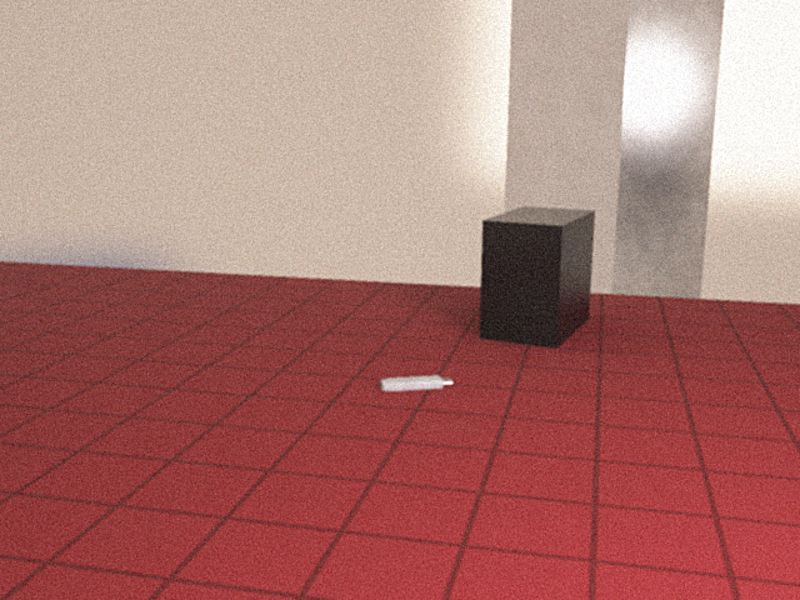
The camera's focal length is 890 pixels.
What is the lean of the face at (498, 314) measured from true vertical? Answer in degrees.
0
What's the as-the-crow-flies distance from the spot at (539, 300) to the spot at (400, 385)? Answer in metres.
0.150
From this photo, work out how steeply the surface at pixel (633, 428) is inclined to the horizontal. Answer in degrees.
0
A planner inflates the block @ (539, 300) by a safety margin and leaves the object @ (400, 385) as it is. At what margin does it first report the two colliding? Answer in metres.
0.111
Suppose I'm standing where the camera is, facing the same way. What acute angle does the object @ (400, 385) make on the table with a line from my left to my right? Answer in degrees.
12
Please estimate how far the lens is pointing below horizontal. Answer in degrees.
13
